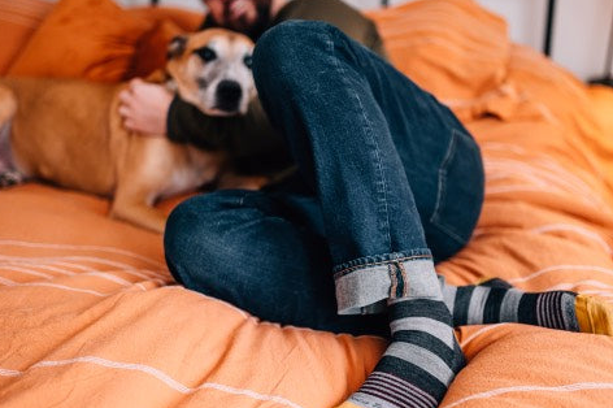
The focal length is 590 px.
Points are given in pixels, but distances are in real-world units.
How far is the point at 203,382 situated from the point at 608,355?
496 mm

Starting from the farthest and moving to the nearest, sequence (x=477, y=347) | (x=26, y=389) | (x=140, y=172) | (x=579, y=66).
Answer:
(x=579, y=66) > (x=140, y=172) > (x=477, y=347) > (x=26, y=389)

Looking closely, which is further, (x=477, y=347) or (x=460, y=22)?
(x=460, y=22)

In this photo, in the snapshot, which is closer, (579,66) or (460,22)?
(460,22)

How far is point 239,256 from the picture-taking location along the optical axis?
0.91 metres

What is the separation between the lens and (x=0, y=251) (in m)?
1.12

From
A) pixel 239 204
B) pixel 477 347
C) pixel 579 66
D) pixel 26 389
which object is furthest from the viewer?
pixel 579 66

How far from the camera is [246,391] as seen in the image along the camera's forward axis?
27.3 inches

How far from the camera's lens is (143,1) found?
8.07ft

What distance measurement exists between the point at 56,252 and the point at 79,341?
44cm

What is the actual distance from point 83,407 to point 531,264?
0.76 meters

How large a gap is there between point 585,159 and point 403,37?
25.9 inches

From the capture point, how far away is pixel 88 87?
1773 mm

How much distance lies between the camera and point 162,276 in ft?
3.50

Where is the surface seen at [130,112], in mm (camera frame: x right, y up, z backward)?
(-461, 240, -1553)

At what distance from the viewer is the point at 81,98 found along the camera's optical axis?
1.76 meters

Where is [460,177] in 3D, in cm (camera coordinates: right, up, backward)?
(27, 5, -103)

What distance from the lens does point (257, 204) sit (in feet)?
3.33

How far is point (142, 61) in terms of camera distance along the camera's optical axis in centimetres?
190

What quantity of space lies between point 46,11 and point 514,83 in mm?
1662

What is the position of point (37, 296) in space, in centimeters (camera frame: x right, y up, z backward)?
(-39, -14, -87)

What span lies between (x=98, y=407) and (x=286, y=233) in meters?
0.41
